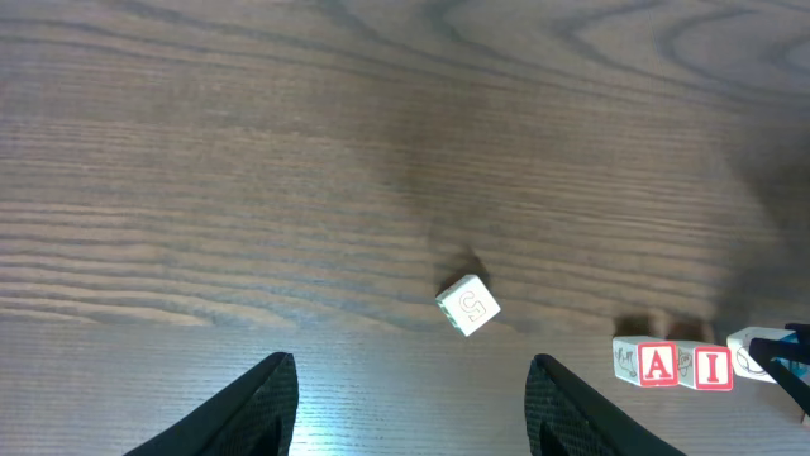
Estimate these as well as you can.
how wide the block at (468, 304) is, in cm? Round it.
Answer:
3 cm.
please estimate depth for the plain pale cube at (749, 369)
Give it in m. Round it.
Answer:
0.30 m.
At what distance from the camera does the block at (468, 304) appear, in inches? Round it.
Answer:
11 in.
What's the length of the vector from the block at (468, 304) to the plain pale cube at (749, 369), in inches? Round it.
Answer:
9 in.
